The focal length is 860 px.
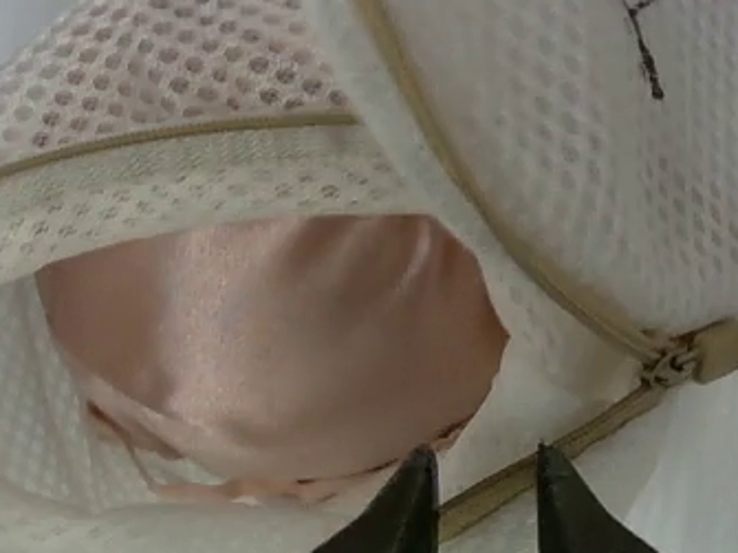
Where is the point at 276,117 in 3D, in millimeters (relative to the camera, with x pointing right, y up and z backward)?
(-15, 26, -150)

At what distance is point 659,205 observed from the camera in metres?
0.14

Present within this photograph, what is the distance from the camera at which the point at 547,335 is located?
0.14 meters

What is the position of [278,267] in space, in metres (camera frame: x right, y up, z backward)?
(-0.017, 0.001, -0.171)

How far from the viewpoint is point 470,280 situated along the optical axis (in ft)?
0.53

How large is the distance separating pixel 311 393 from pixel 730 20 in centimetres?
10.7

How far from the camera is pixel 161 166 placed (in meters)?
0.15

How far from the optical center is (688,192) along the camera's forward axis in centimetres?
14.5

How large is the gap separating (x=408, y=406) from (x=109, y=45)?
86mm

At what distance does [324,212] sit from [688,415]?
0.410ft

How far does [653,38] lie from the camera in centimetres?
14.4

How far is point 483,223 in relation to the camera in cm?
13.2

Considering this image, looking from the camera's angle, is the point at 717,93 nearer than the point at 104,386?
Yes

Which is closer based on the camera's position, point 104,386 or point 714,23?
point 714,23

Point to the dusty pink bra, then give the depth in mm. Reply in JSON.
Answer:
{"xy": [269, 355], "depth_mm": 175}

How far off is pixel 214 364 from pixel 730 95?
0.370ft

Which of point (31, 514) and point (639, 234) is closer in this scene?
point (639, 234)

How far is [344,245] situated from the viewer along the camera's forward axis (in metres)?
0.17
